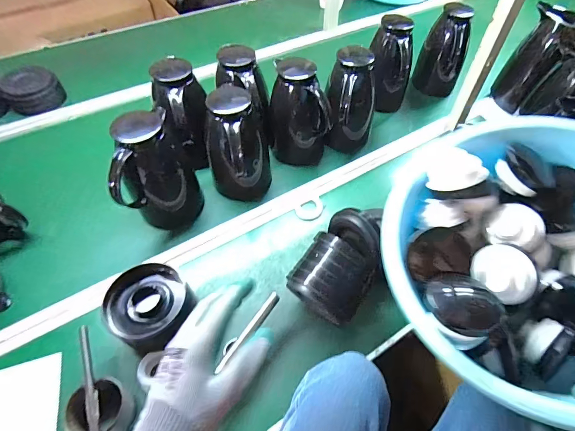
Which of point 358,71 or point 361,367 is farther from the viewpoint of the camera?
point 358,71

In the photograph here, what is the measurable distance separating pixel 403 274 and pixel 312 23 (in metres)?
1.14

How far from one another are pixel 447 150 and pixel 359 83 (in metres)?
0.34

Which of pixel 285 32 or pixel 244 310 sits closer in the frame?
pixel 244 310

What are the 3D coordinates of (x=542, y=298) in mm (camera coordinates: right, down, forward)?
(325, 106, 409)

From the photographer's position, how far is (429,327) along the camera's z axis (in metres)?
0.36

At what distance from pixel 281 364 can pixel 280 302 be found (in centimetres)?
10.1

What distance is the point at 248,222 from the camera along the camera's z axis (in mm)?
727

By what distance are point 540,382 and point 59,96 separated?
3.969 feet

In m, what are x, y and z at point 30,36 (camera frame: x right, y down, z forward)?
(-1.014, -0.713, 1.474)

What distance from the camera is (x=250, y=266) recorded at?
0.67 m

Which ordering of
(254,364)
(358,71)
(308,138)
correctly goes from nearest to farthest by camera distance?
(254,364)
(358,71)
(308,138)

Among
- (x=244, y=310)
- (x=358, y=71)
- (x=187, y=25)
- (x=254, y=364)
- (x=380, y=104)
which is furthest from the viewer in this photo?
(x=187, y=25)

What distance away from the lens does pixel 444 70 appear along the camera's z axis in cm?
91.1

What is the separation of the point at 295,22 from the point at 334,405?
1235 mm

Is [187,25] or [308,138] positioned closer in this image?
[308,138]

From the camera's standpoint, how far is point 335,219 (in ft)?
1.99

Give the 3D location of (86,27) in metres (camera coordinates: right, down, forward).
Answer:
(-0.866, -0.815, 1.585)

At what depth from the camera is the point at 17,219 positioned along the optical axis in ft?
2.23

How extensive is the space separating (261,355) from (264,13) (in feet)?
4.17

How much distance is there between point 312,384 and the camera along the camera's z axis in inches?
18.03

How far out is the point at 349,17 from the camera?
4.650 feet

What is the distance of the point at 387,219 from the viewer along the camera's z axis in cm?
43.4
